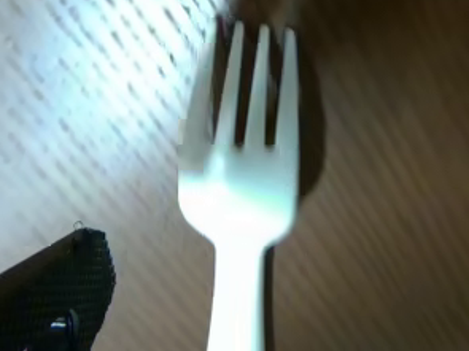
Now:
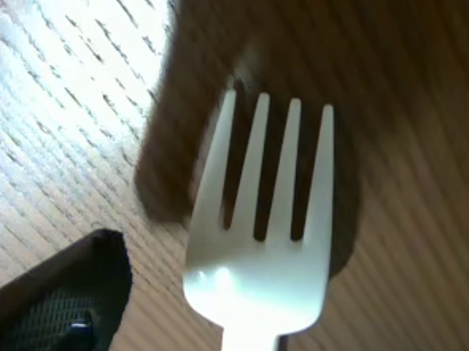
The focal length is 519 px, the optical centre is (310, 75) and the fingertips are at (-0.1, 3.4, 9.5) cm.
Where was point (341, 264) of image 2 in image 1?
[312, 177]
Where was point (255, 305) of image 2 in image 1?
[238, 208]
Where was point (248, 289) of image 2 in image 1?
[232, 193]
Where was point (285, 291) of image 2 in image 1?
[264, 196]
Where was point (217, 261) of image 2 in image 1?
[205, 168]
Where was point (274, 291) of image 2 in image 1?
[255, 196]
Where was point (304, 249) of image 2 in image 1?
[276, 153]
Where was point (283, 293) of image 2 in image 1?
[263, 197]
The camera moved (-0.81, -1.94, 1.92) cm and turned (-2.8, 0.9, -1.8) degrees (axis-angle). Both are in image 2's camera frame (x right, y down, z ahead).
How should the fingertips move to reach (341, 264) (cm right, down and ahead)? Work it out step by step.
Same point in image 1: (312, 177)
Lens distortion: small
Without the rotation = (312, 177) rotated by (2.8, -0.9, 1.8) degrees = (301, 151)
Disparity in y = 151 − 264 = -113 px
Pixels from centre = 151 − 75 = 76 px
Depth = (focal length × move down − pixels from centre × move ahead) ÷ disparity = (519 × (-1.94) − 76 × 1.92) ÷ (-113) = (-1006.86 − 145.92) ÷ (-113) = -1152.78 ÷ (-113) = 10.2 cm
Right of the camera = (x − centre x) × depth ÷ focal length = (341 − 310) × 10.2 ÷ 519 = 0.6 cm
Down from the camera = (y − centre y) × depth ÷ focal length = (264 − 75) × 10.2 ÷ 519 = 3.7 cm
From the fingertips = (right, down, depth) − fingertips = (0.6, 3.7, 10.2) − (-0.1, 3.4, 9.5) = (0.7, 0.3, 0.7) cm
If I closed now, would that point be between the fingertips? maybe
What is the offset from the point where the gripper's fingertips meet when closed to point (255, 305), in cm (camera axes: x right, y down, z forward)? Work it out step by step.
Same point in image 1: (238, 208)
Lens distortion: small
Without the rotation = (238, 208) rotated by (2.8, -0.9, 1.8) degrees = (227, 179)
Disparity in y = 179 − 305 = -126 px
Pixels from centre = 179 − 75 = 104 px
Depth = (focal length × move down − pixels from centre × move ahead) ÷ disparity = (519 × (-1.94) − 104 × 1.92) ÷ (-126) = (-1006.86 − 199.68) ÷ (-126) = -1206.54 ÷ (-126) = 9.6 cm
Right of the camera = (x − centre x) × depth ÷ focal length = (255 − 310) × 9.6 ÷ 519 = -1.0 cm
Down from the camera = (y − centre y) × depth ÷ focal length = (305 − 75) × 9.6 ÷ 519 = 4.3 cm
From the fingertips = (right, down, depth) − fingertips = (-1.0, 4.3, 9.6) − (-0.1, 3.4, 9.5) = (-0.9, 0.9, 0.1) cm
If I closed now, would that point be between the fingertips? yes
